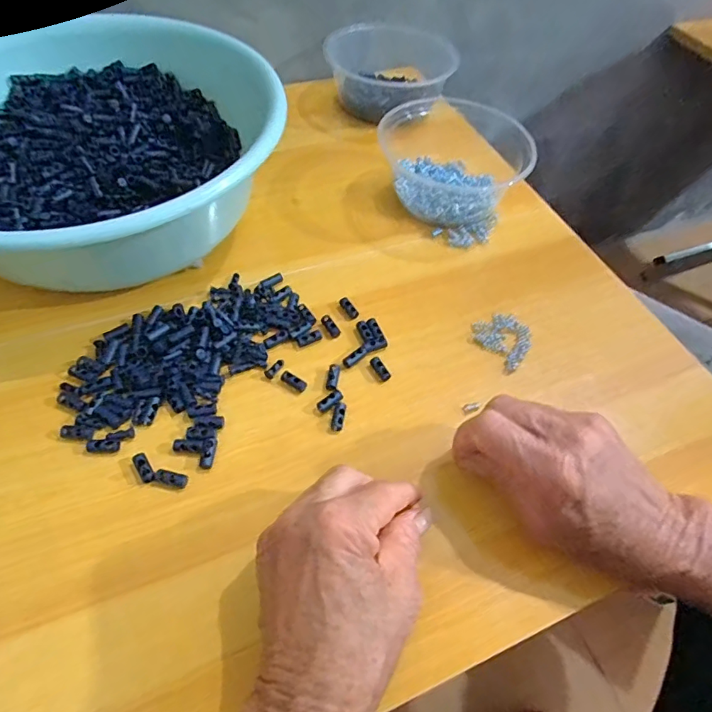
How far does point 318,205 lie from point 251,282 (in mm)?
116

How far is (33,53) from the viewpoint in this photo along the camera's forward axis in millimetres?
430

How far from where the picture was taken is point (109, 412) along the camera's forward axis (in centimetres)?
31.6

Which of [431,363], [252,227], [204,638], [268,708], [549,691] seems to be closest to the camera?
[268,708]

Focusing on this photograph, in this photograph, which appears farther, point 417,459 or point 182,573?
point 417,459

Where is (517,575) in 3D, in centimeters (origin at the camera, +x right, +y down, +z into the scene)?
(9.2, 12.5, 27.6)

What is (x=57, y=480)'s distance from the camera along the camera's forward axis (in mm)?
293

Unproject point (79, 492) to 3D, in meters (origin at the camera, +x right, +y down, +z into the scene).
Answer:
(-0.166, 0.082, 0.289)

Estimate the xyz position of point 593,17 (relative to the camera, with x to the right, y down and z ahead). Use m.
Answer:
(0.379, -0.541, 0.772)

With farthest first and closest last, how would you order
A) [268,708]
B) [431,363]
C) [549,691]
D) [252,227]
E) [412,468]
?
1. [549,691]
2. [252,227]
3. [431,363]
4. [412,468]
5. [268,708]

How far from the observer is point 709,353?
2.306 feet

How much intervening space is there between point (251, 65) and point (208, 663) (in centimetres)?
43.9

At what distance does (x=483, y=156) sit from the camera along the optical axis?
20.37 inches

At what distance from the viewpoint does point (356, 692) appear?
18.9cm

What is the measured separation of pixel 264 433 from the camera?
321mm

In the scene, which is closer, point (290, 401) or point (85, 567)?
point (85, 567)

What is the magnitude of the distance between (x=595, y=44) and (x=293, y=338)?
791mm

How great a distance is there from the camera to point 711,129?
41.06 inches

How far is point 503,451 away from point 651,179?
1.092 metres

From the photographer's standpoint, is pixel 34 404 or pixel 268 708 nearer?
pixel 268 708

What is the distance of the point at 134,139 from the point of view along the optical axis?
0.426 metres

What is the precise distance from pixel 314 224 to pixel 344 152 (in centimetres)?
12.3

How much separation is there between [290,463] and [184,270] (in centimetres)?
18.7
